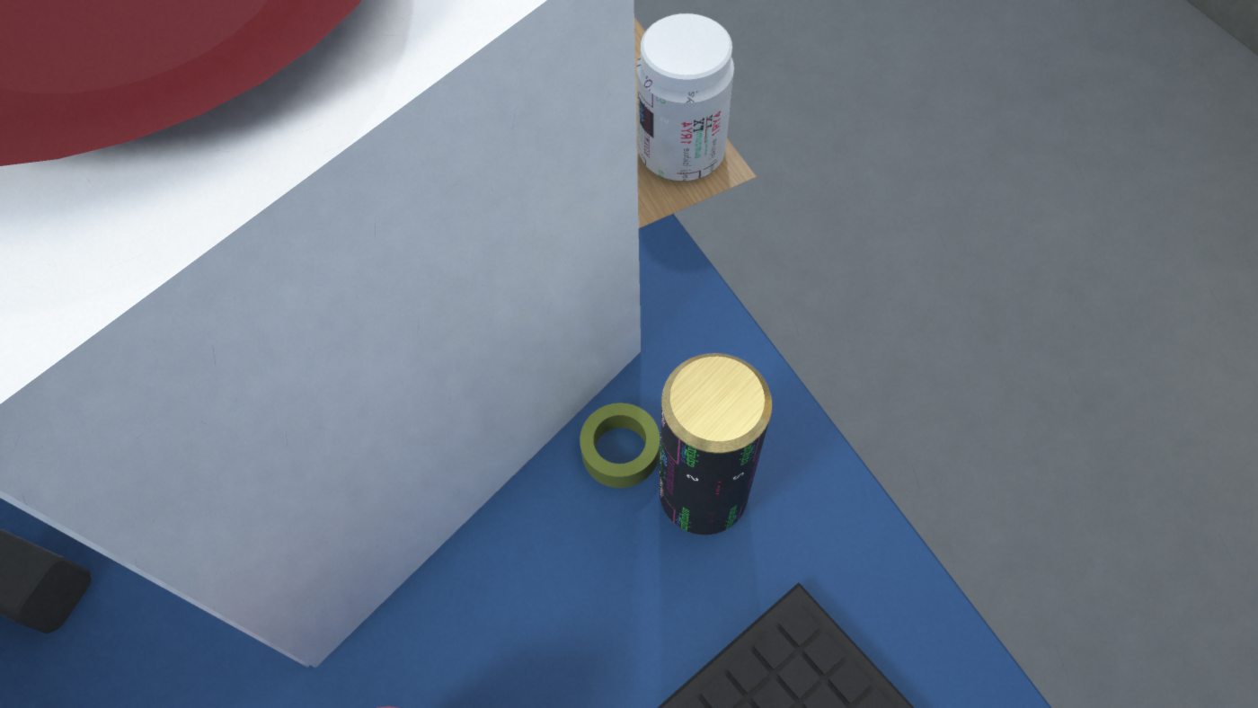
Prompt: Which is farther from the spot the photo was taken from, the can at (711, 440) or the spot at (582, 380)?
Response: the spot at (582, 380)

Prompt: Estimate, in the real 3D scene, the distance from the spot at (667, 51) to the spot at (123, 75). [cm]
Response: 36.3 cm

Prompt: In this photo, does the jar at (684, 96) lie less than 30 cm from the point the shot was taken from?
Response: nope

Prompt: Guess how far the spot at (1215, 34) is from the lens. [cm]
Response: 177.7 cm

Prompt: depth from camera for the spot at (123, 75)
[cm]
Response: 29.8 cm

